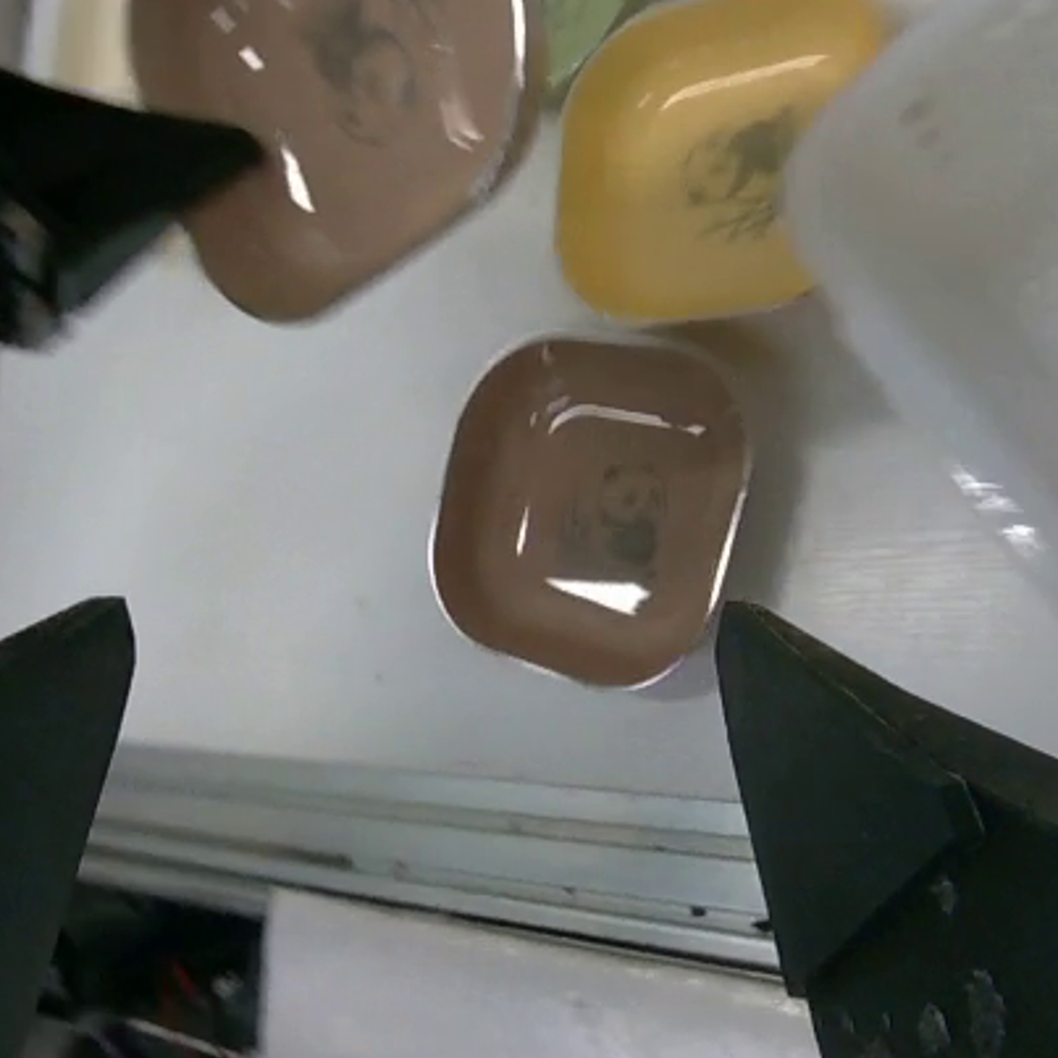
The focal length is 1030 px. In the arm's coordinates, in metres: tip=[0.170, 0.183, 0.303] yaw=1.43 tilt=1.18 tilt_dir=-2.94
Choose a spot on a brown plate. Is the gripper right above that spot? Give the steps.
Brown plate: pixel (602, 455)
Where the gripper would land: (949, 670)
Offset right in the picture: about -0.137 m
Offset up in the picture: about 0.098 m
Picture right, in the arm's axes = (cos(yaw), sin(yaw)) = (cos(1.43), sin(1.43)) = (0.140, 0.990)
Picture up, in the arm's axes = (-sin(yaw), cos(yaw)) = (-0.990, 0.140)
Move = offset right * picture right + offset up * picture up = -0.137 * (0.140, 0.990) + 0.098 * (-0.990, 0.140) = (-0.116, -0.122) m
Target = tip + move = (0.170, 0.183) + (-0.116, -0.122) = (0.054, 0.061) m
Length of the move = sqrt((-0.116)^2 + (-0.122)^2) = 0.168 m
Lined up (within 0.02 m)? 0.168 >= 0.02, so no
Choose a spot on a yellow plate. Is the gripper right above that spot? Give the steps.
Yellow plate: pixel (689, 111)
Where the gripper would land: (949, 670)
Offset right in the picture: about -0.087 m
Offset up in the picture: about 0.249 m
Picture right, in the arm's axes = (cos(yaw), sin(yaw)) = (cos(1.43), sin(1.43)) = (0.140, 0.990)
Picture up, in the arm's axes = (-sin(yaw), cos(yaw)) = (-0.990, 0.140)
Move = offset right * picture right + offset up * picture up = -0.087 * (0.140, 0.990) + 0.249 * (-0.990, 0.140) = (-0.259, -0.051) m
Target = tip + move = (0.170, 0.183) + (-0.259, -0.051) = (-0.089, 0.132) m
Length of the move = sqrt((-0.259)^2 + (-0.051)^2) = 0.264 m
Lined up (within 0.02 m)? 0.264 >= 0.02, so no
